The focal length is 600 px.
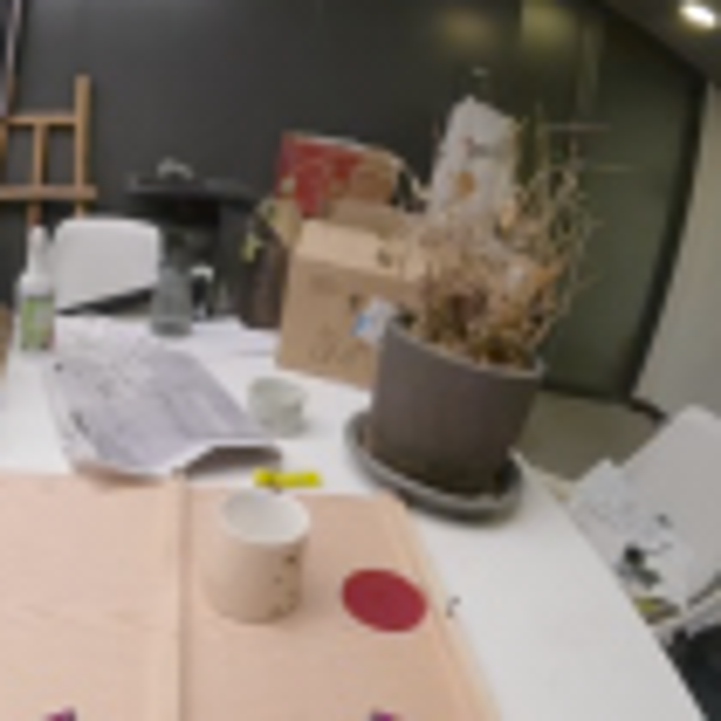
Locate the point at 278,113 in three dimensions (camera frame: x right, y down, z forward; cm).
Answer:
(-31.0, -113.9, 255.7)

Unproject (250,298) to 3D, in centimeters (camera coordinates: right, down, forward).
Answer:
(-39.9, -23.8, 222.3)

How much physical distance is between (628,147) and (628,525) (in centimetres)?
292.8

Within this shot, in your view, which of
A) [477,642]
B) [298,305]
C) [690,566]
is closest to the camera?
[477,642]

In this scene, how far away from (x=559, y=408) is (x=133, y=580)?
3.62 metres

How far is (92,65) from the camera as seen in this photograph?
220.0 centimetres

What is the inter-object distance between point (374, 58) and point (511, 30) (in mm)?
830

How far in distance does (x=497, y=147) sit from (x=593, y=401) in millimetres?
2354

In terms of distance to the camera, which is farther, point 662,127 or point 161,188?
point 662,127

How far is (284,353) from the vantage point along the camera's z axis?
3.644 ft

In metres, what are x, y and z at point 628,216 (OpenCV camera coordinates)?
(1.813, -1.039, 3.637)

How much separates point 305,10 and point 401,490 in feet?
8.00

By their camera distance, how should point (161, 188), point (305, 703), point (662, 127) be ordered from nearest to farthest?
1. point (305, 703)
2. point (161, 188)
3. point (662, 127)

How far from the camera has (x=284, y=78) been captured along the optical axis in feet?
8.22

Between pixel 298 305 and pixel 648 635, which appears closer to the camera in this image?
pixel 648 635

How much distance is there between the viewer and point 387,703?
454mm

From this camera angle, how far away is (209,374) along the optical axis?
983 millimetres

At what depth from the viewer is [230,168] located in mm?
2576

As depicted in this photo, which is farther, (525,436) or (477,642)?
(525,436)

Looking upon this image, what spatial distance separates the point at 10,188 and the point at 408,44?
1.93 meters

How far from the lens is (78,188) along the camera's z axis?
7.522ft

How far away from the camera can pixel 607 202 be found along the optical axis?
354.8 centimetres

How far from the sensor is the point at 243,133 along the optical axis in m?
2.54
